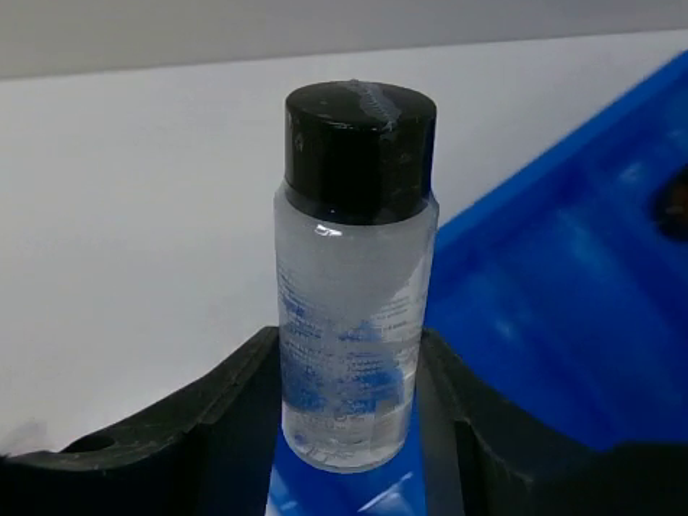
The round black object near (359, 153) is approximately 1 in in width.
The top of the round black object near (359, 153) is 12 in above the table.
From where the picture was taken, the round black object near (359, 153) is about 4 in away.
